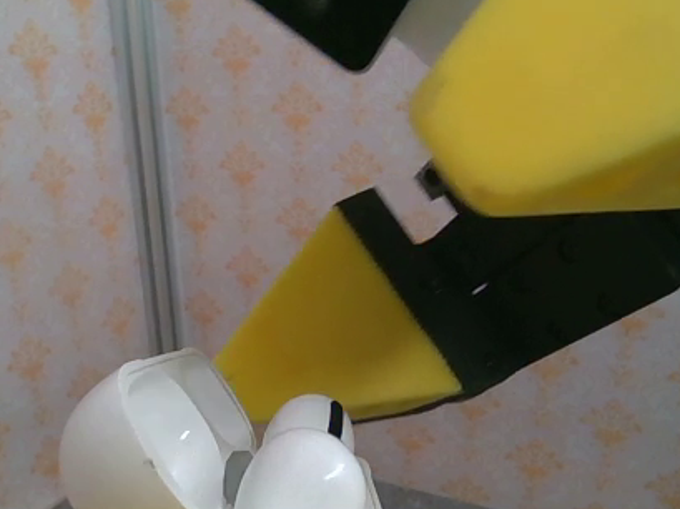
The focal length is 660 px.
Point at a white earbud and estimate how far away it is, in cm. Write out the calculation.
Position in the image: (300, 501)
Endpoints: (238, 495), (364, 495)
Apparent size = 364 - 238 = 126 px
Physical size ≈ 1.4 cm
Depth = focal length · physical size / apparent size = 660 · 1.4 / 126 = 7.3 cm
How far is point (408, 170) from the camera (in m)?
0.67
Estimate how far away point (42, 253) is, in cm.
69.3
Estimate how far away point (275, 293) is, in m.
0.15
